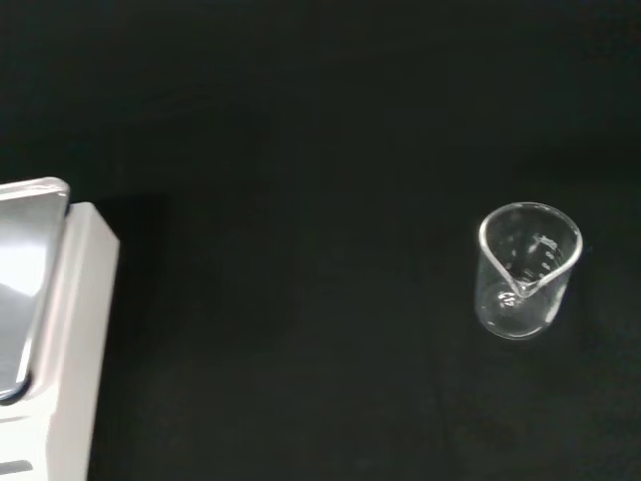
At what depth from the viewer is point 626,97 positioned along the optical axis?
510 millimetres

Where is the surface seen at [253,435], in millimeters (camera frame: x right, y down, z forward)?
(-43, 120, 379)

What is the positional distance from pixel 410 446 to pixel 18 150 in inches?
17.33

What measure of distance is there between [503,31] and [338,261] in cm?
29.7

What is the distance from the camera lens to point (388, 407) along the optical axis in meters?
0.378

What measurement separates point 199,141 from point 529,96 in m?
0.288

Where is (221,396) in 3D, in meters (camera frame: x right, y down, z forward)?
(-0.066, 0.100, 0.397)

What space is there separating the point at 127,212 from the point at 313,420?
0.786 feet

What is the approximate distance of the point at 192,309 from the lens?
440 millimetres

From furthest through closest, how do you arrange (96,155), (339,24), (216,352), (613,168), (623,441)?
(339,24) → (96,155) → (613,168) → (216,352) → (623,441)

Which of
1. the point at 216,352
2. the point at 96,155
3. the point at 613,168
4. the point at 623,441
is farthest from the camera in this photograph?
the point at 96,155

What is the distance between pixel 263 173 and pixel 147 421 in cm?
21.8

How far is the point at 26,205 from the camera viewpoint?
41.3 cm

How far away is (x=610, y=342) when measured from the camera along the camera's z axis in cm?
38.6

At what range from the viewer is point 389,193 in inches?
18.93

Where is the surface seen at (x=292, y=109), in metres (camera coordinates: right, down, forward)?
(-0.028, -0.120, 0.555)

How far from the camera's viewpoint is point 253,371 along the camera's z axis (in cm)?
40.5

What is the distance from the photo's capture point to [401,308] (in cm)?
41.9

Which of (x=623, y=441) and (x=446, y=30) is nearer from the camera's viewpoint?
(x=623, y=441)

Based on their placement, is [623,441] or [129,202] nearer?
[623,441]

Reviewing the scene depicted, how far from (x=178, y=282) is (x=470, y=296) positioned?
0.211m

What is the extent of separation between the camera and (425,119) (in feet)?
1.723

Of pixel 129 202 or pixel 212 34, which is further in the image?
pixel 212 34
